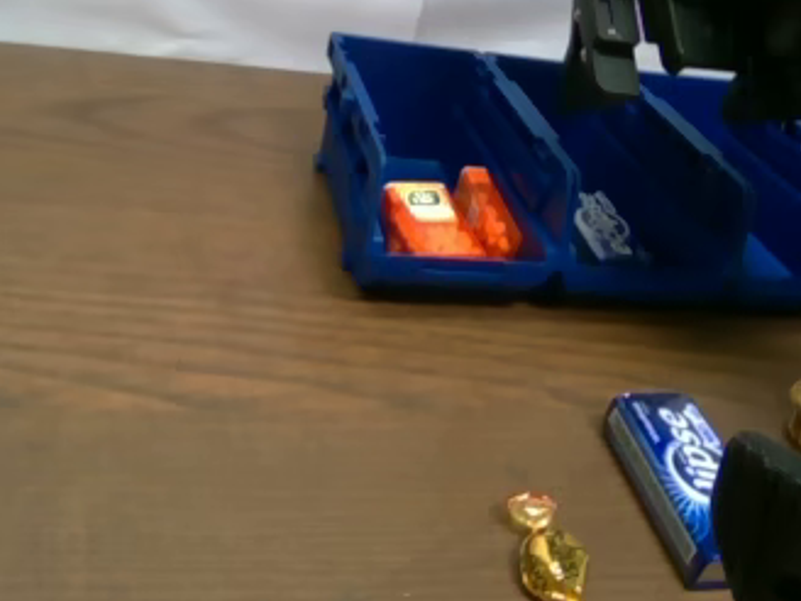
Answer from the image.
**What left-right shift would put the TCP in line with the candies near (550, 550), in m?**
From here, 0.075 m to the right.

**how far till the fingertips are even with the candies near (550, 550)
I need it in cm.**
12.7 cm along the approach axis.

